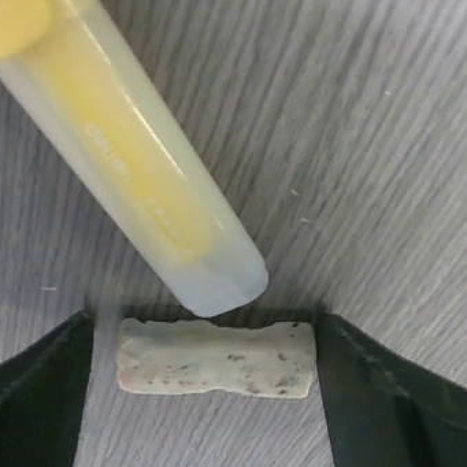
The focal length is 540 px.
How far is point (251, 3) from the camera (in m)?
0.100
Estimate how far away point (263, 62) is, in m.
0.107
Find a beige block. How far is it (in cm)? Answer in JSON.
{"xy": [215, 356], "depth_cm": 14.5}
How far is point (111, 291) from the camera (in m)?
0.144
